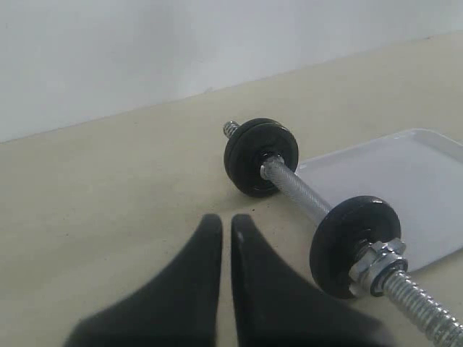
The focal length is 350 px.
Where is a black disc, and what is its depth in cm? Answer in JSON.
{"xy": [261, 137], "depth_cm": 40.9}
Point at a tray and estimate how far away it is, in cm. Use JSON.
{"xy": [410, 168], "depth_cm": 46.3}
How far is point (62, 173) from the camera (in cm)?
51.9
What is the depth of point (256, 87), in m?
0.75
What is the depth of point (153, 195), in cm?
45.4
